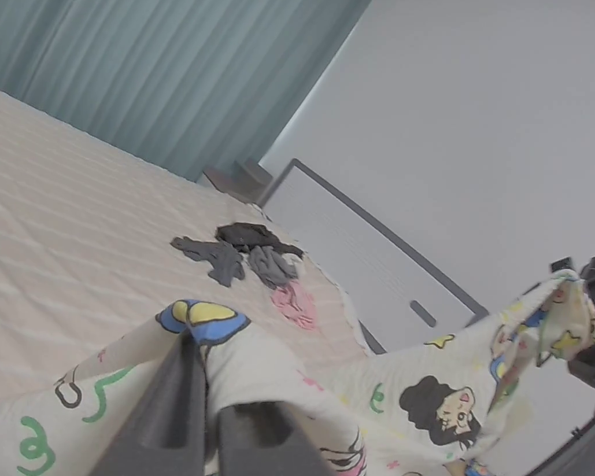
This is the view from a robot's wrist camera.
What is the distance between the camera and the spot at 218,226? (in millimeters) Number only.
1254
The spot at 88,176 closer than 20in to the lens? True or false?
False.
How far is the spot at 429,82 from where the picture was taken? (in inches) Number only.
62.7
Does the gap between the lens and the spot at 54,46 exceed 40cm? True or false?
True.
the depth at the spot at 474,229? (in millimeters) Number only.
1350
